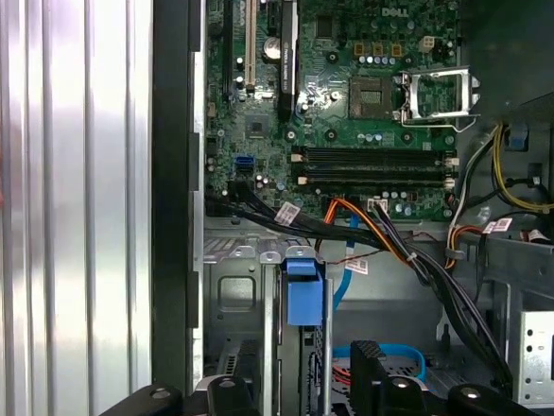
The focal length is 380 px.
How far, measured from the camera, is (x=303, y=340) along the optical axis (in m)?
0.228

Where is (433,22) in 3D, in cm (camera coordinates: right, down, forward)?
(15.5, -18.4, 36.8)

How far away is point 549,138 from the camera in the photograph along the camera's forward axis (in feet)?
1.266

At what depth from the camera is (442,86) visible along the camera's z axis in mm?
369

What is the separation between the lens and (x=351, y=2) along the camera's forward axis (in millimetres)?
365

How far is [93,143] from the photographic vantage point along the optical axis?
37.5 centimetres

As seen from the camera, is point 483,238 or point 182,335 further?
point 483,238

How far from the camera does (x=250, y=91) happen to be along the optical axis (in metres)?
0.360

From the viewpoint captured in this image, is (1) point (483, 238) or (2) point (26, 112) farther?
(2) point (26, 112)

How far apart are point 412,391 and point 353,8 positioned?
14.23 inches

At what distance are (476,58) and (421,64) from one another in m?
0.050

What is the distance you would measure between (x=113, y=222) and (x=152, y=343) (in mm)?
206

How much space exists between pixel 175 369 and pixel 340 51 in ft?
1.028

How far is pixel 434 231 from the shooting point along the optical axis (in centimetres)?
37.8

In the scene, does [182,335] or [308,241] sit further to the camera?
[308,241]

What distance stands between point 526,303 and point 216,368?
0.270m

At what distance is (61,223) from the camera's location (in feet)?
1.229

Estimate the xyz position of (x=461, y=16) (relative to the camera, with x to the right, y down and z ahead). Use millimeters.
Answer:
(184, -191, 369)

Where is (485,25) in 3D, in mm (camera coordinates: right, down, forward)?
(191, -167, 338)

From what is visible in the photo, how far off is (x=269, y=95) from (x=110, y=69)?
163mm

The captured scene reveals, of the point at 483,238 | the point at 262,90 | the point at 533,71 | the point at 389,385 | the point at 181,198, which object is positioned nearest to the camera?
the point at 389,385

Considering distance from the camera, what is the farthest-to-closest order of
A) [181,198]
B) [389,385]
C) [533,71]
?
[533,71]
[181,198]
[389,385]

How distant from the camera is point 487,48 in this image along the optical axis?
1.093 ft
